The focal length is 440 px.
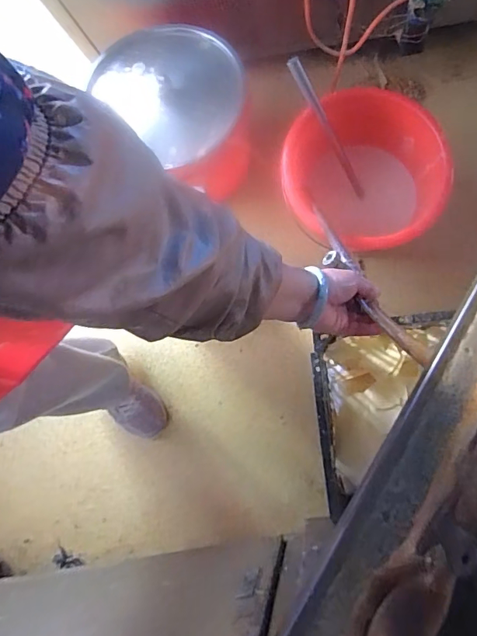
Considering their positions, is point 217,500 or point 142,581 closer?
point 142,581

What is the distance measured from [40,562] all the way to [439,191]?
1106 millimetres

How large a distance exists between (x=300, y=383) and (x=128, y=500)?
1.425 feet

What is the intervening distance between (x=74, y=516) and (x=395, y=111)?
1.107 m

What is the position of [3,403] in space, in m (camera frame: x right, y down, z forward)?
(-0.323, 0.099, 0.742)

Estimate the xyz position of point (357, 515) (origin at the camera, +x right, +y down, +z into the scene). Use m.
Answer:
(0.094, 0.138, 0.369)

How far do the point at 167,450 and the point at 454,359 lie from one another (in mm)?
857

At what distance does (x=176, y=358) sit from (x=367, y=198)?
60.3 centimetres

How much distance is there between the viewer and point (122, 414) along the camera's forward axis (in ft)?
3.556

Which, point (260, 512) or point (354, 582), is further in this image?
point (260, 512)

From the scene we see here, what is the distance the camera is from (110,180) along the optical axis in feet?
0.693

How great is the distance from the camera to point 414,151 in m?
0.927

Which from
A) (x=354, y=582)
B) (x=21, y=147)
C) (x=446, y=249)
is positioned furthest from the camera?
(x=446, y=249)

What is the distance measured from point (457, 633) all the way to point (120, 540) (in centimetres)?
90.8

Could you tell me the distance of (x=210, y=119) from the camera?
877mm

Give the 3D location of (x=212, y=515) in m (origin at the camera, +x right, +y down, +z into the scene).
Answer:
(-0.038, 0.383, 1.091)

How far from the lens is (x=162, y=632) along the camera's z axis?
69.9cm

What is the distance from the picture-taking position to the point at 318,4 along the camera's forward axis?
0.863 metres

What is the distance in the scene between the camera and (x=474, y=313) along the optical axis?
0.361 m

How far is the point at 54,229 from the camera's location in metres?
0.196

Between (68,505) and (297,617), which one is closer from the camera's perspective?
(297,617)

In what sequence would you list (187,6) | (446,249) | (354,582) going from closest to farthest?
(354,582)
(187,6)
(446,249)

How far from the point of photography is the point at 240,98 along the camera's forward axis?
87.6cm
